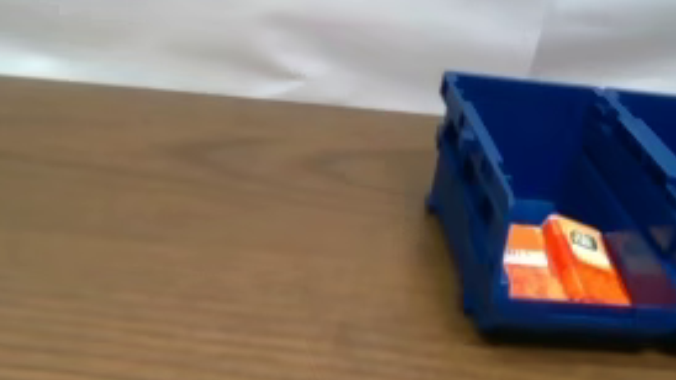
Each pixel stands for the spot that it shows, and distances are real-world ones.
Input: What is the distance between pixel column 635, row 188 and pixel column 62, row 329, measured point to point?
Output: 0.297 m
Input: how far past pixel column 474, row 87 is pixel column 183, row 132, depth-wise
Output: 0.087 m
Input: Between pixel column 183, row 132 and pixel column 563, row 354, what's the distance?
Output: 0.298 m
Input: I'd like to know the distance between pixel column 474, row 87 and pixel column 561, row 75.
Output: 0.160 m
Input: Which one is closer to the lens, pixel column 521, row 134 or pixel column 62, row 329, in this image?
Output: pixel column 62, row 329
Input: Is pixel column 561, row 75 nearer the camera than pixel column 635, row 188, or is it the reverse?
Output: pixel column 635, row 188
